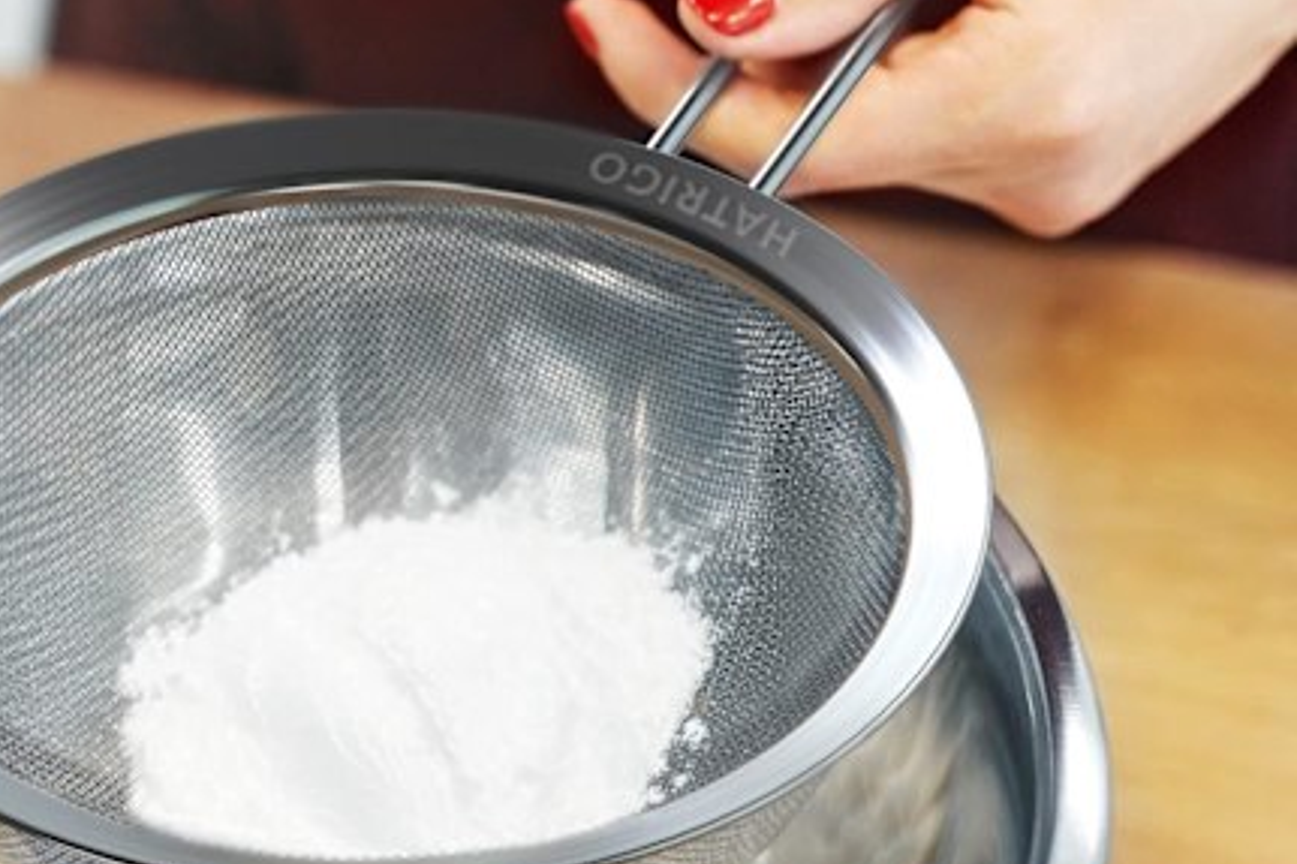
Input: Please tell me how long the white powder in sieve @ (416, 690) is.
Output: 9.6 cm
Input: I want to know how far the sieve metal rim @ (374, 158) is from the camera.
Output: 62.9 cm
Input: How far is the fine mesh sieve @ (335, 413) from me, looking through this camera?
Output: 65.1 cm
